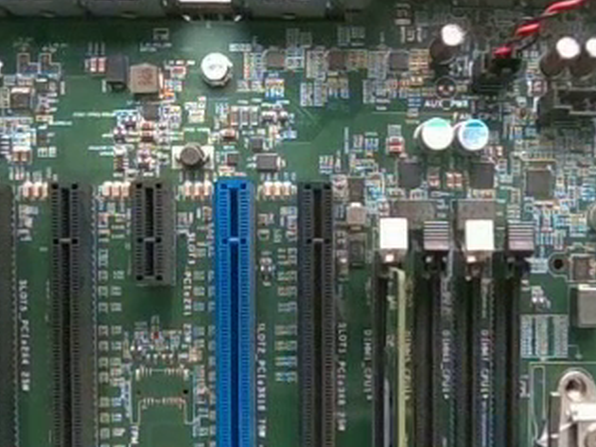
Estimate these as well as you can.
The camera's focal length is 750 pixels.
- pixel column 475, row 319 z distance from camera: 187 mm
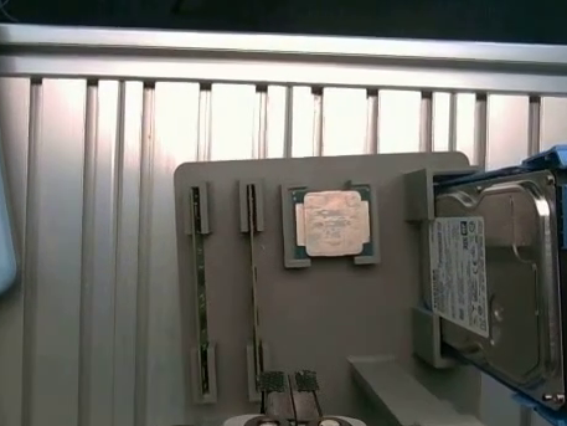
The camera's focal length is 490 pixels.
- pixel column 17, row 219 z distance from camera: 331 mm
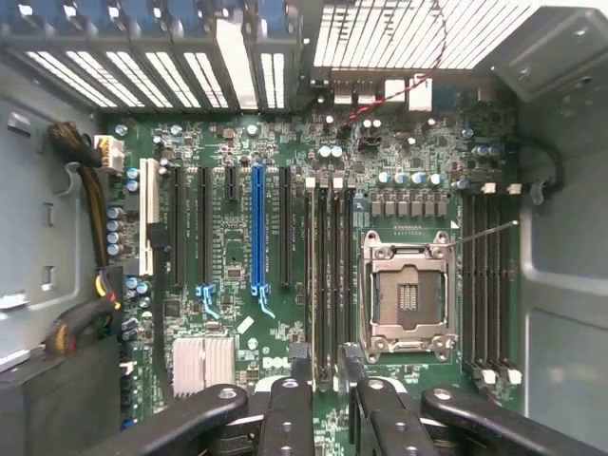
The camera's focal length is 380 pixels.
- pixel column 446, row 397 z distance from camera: 96 mm
